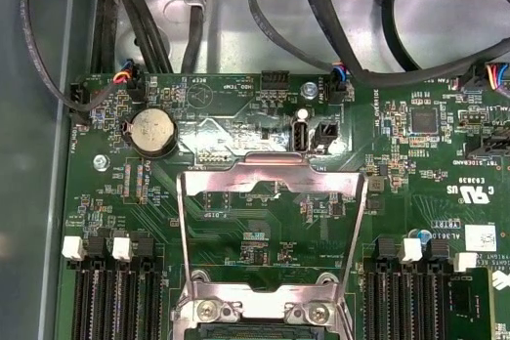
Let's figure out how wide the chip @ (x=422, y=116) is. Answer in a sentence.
For the chip @ (x=422, y=116), the width is 1.1cm.
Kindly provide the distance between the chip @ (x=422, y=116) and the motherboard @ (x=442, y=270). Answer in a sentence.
The chip @ (x=422, y=116) and the motherboard @ (x=442, y=270) sit about 7.0cm from each other.
